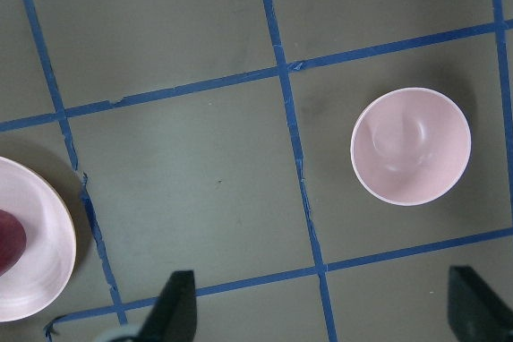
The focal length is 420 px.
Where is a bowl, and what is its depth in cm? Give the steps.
Location: (410, 144)
Endpoints: (351, 146), (470, 146)
Size in pixels = 470 - 351 = 119 px
Actual size ≈ 11.7 cm
Distance = focal length × actual size / size in pixels = 420 × 11.7 / 119 = 41.3 cm
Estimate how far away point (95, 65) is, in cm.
43.7
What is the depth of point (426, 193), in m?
0.429
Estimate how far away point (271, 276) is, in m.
0.490
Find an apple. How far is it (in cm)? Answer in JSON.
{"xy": [12, 235], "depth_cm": 44.2}
